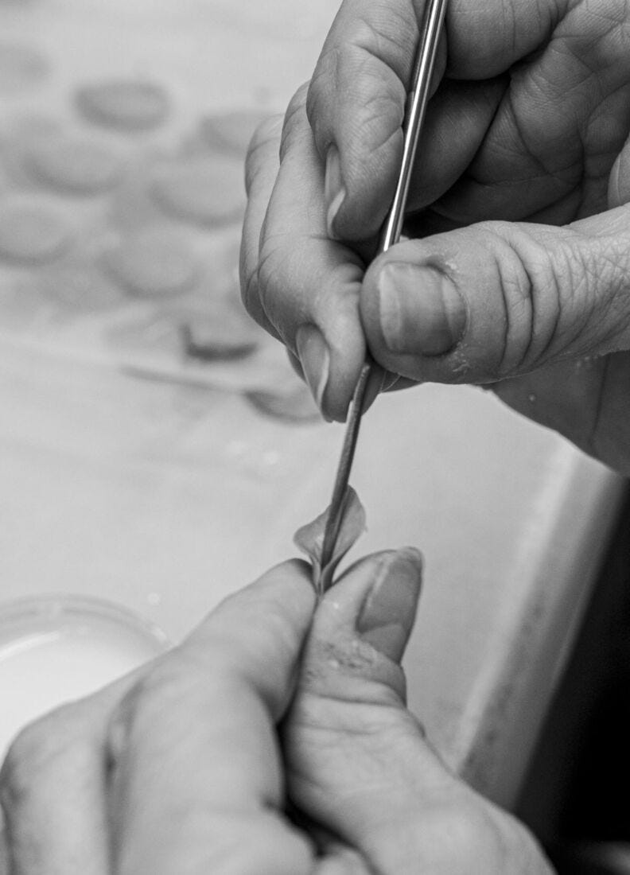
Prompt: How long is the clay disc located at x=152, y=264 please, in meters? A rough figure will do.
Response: 0.02 meters

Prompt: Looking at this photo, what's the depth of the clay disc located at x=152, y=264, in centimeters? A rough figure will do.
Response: 37 centimeters

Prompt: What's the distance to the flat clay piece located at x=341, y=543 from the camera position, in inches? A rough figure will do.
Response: 9 inches

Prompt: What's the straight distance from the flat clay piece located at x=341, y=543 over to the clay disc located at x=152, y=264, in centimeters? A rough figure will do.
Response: 16 centimeters

